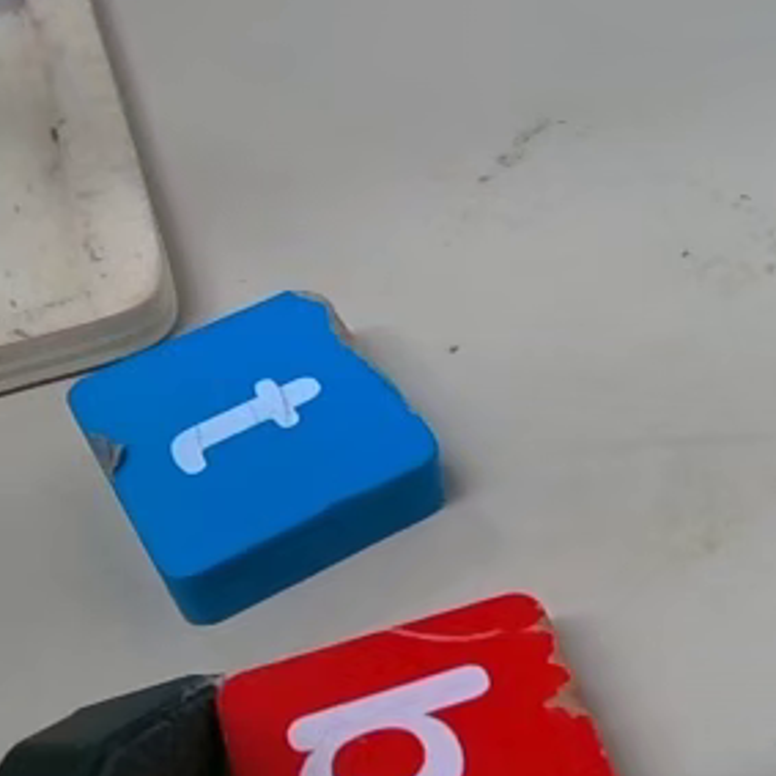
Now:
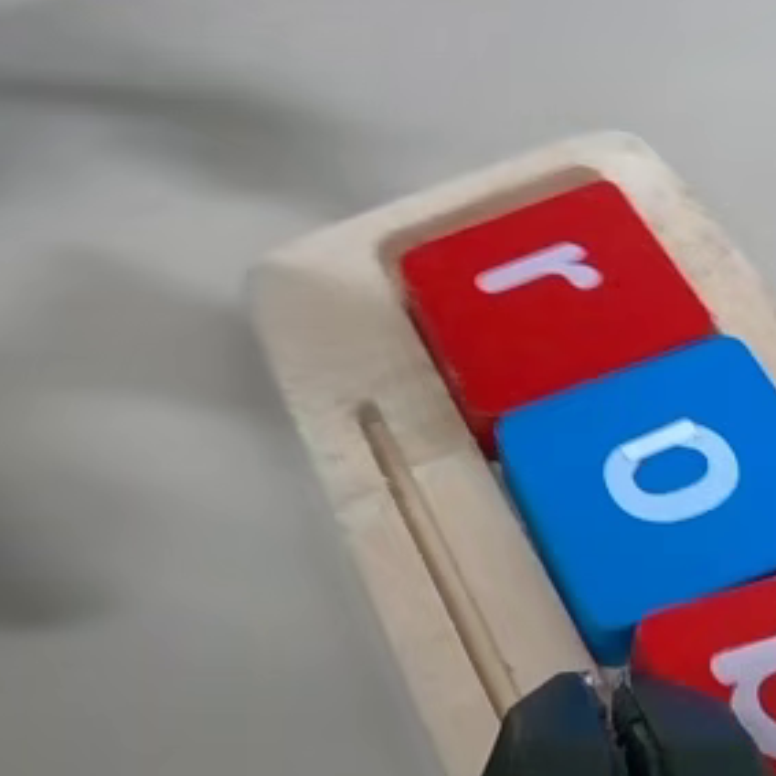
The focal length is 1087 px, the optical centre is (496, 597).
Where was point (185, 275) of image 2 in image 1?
out of view
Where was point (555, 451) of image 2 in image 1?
out of view
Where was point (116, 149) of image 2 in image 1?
out of view
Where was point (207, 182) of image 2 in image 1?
out of view
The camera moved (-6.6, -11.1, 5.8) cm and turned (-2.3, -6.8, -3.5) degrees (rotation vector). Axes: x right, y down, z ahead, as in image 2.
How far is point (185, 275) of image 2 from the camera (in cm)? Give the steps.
Same point in image 1: out of view, so can't triangulate
Estimated depth ≈ 15.9 cm
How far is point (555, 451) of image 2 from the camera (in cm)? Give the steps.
Same point in image 1: out of view, so can't triangulate
Estimated depth ≈ 11.8 cm
